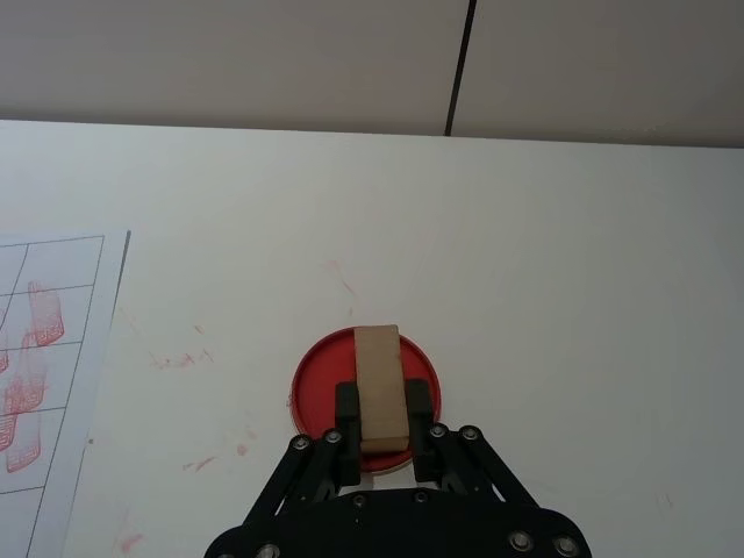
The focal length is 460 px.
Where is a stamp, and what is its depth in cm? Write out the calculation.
Location: (383, 401)
Edges: (377, 325), (385, 452)
Span in pixels = sqrt((385 - 377)**2 + (452 - 325)**2) = 127 px
Actual span ~ 4.9 cm
Depth = focal length * actual span / span in pixels = 460 * 4.9 / 127 = 17.7 cm
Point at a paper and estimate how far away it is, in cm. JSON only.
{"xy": [61, 360], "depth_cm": 21.6}
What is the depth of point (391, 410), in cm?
17.1
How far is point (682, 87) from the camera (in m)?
0.316
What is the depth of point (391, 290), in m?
0.252
